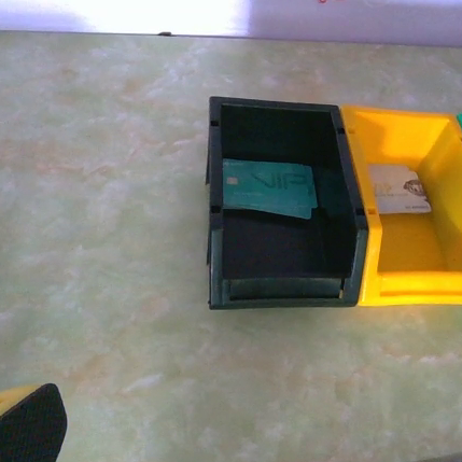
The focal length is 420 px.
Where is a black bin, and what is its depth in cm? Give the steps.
Position in the image: (285, 290)
Edge pixels: (209, 203), (361, 203)
Size in the image = 361 - 209 = 152 px
Real size ≈ 11.8 cm
Distance = focal length · real size / size in the image = 420 · 11.8 / 152 = 32.6 cm
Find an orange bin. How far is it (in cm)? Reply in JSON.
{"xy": [424, 290], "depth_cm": 35.0}
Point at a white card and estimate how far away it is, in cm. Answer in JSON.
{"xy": [400, 192], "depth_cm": 43.6}
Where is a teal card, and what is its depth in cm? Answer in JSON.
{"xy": [269, 187], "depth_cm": 41.3}
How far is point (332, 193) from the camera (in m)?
0.376
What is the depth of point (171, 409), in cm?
30.9
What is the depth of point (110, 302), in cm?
34.4
